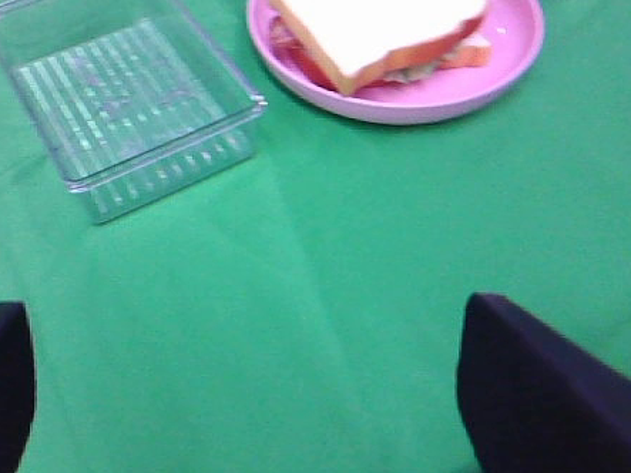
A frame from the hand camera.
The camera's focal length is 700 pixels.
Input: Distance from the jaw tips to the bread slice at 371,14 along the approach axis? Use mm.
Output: 390mm.
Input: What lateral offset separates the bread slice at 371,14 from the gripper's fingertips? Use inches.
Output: 3.7in to the right.
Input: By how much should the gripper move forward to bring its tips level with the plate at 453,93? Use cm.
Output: 37.5cm.
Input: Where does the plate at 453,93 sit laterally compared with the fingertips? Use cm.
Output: 15.2cm to the right.
